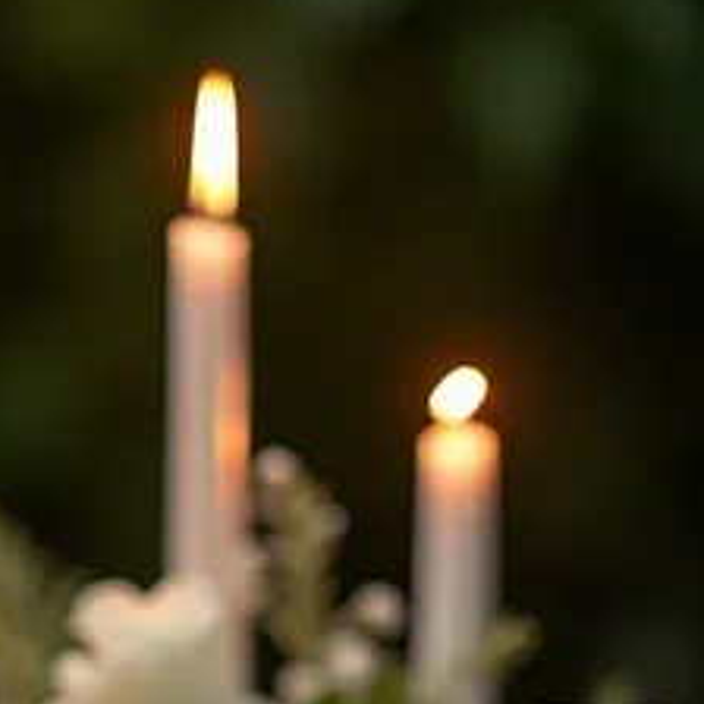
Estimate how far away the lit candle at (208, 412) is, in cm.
160.4
